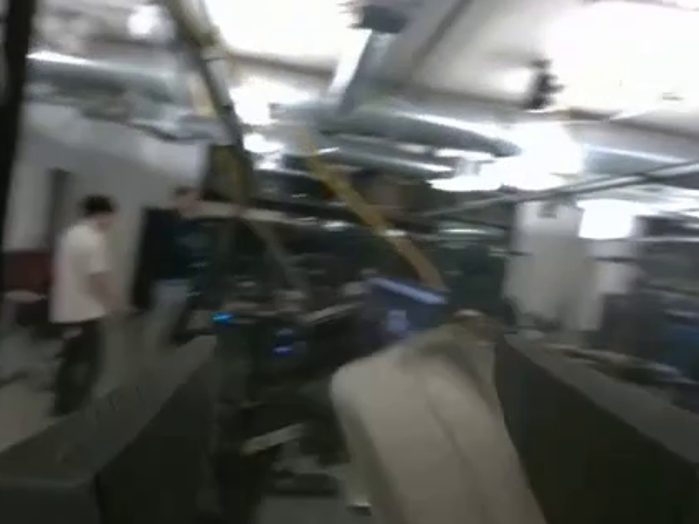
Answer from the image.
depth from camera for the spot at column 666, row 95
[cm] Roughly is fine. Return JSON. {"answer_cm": 430}
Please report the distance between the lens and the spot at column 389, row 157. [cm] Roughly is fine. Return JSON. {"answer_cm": 557}
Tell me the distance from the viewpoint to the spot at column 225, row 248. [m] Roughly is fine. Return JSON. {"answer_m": 5.36}
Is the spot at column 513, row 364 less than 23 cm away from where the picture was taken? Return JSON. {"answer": true}
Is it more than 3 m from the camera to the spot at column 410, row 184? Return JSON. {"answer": true}
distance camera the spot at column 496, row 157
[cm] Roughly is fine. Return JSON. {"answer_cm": 537}
